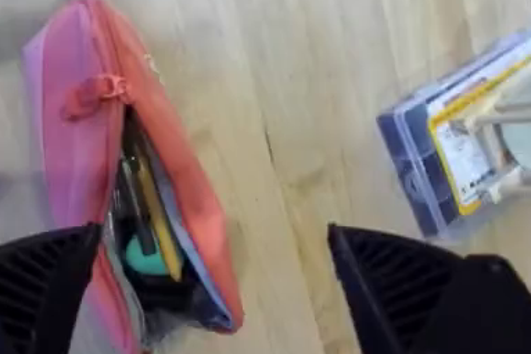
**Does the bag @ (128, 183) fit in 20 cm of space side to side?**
Yes

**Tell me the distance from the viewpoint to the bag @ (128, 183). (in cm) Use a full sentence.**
The bag @ (128, 183) lies at roughly 33.4 cm from the camera.

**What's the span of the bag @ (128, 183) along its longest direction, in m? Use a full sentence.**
The length of the bag @ (128, 183) is about 0.222 m.

